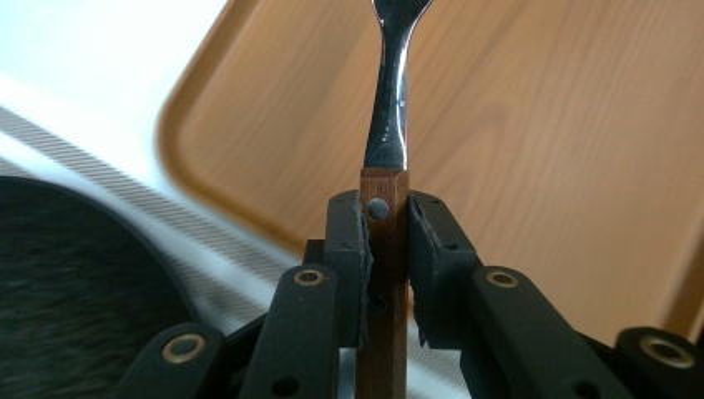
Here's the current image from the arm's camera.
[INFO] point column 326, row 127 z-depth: 18.0 centimeters.
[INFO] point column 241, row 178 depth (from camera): 17.7 centimeters.
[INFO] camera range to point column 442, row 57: 18.4 centimeters.
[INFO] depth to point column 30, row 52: 18.8 centimeters.
